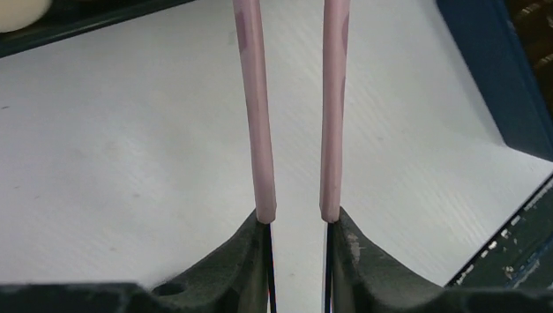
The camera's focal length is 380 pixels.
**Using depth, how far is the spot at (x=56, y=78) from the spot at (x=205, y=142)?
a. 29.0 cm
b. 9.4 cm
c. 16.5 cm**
b

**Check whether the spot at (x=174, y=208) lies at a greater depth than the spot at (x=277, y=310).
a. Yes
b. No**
b

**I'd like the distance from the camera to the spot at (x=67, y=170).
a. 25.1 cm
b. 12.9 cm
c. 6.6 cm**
a

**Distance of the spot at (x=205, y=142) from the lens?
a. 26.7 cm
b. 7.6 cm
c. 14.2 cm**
a

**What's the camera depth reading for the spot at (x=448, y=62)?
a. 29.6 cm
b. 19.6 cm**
a

